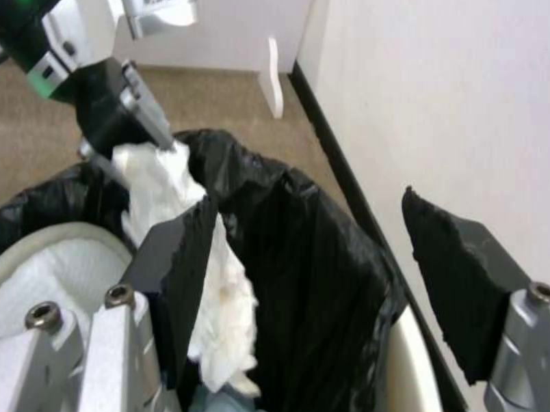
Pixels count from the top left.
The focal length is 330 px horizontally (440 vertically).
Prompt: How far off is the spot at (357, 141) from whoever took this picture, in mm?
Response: 810mm.

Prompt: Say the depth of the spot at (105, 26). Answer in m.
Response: 0.20m.

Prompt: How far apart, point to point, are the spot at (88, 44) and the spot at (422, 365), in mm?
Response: 223mm.

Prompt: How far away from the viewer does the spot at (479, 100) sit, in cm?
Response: 53cm.

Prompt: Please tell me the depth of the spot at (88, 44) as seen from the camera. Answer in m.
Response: 0.19m.

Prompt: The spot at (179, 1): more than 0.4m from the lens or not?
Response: No.

